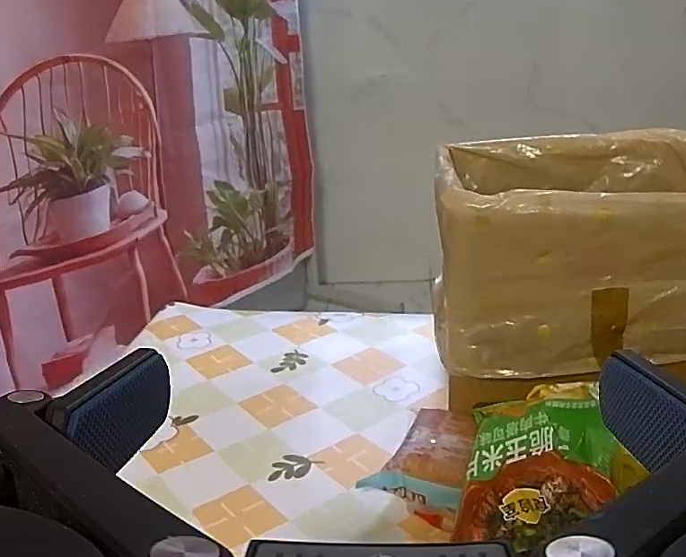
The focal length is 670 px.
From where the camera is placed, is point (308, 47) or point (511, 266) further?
point (308, 47)

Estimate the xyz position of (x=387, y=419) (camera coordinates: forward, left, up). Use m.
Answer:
(0.581, -0.038, -0.124)

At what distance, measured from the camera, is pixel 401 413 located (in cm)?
58.7

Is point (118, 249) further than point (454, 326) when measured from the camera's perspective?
Yes

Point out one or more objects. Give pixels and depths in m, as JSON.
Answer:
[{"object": "green packet", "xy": [534, 457], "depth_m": 0.364}, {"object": "checked tablecloth", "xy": [269, 397], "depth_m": 0.624}, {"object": "box", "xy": [619, 255], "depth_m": 0.435}]

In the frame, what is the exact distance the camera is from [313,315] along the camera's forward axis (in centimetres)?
77.6

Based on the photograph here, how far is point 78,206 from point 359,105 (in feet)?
3.01

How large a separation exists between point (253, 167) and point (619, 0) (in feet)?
3.53

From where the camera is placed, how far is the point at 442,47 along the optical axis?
1.71 metres

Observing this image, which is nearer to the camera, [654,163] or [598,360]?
[598,360]

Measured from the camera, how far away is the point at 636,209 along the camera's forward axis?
420 millimetres

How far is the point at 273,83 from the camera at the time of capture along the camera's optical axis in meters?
1.51

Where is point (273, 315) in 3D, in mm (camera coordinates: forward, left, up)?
(783, 81, -43)

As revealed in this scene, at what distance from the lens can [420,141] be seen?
181.9cm

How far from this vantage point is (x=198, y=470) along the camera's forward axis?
0.53 metres

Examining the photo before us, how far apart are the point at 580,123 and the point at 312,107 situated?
75.0 centimetres

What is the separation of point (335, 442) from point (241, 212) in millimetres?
999

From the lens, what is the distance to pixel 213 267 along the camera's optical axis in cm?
144.6
